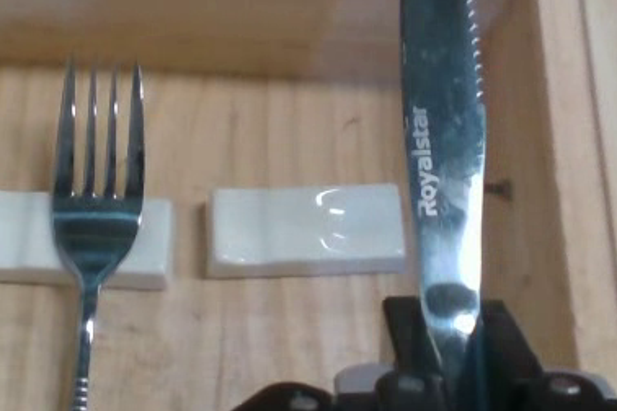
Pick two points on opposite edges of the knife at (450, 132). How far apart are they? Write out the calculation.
True size: about 1.4 cm
Edges: (406, 135), (486, 130)
Size in pixels = sqrt((486 - 406)^2 + (135 - 130)^2) = 80 px
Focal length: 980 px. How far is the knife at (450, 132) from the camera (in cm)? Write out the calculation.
Depth = focal length * true size / size in pixels = 980 * 1.4 / 80 = 17.1 cm
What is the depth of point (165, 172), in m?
0.384
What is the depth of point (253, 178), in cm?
38.5
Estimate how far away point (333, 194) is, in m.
0.367
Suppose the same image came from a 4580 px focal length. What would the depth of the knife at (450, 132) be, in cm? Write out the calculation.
Depth = focal length * true size / size in pixels = 4580 * 1.4 / 80 = 80.2 cm
